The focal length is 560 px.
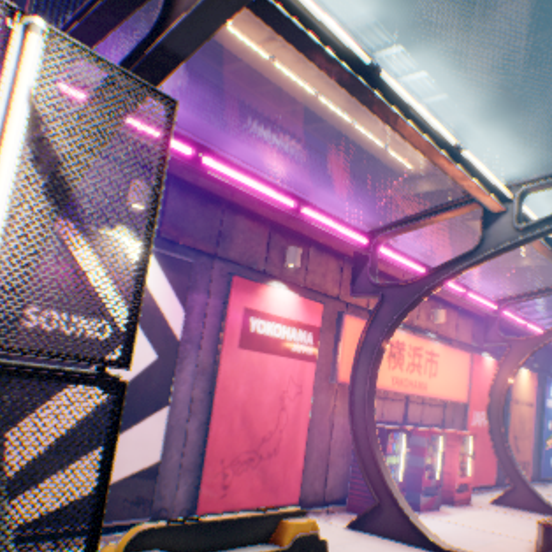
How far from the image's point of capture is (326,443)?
12535 millimetres

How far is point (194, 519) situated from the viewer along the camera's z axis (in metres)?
4.53

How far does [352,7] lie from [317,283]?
11.5 metres

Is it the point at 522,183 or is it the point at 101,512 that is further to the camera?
the point at 522,183

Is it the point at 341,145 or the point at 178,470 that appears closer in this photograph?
the point at 178,470

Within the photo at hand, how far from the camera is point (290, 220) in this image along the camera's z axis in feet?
38.7

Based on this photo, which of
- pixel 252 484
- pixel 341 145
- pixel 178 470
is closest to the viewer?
pixel 178 470

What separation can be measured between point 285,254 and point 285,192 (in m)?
1.66

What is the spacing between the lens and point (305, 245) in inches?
485

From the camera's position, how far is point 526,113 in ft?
66.9

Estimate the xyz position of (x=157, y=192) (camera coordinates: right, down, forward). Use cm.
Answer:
(-96, -69, 504)

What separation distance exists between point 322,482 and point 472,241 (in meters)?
31.3

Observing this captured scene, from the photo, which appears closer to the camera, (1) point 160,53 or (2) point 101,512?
(2) point 101,512

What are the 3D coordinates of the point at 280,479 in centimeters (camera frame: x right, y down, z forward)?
(15, 414, 1127)

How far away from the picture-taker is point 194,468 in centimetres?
1003

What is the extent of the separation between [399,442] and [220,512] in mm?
4916

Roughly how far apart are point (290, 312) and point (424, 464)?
18.2 ft

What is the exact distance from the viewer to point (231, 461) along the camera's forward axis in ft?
34.2

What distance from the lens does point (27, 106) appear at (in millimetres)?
4284

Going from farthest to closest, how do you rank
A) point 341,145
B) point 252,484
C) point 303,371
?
point 341,145
point 303,371
point 252,484

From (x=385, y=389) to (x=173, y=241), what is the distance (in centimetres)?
679

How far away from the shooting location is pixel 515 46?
1880 centimetres

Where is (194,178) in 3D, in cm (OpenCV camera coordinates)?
(-132, -164, 1015)
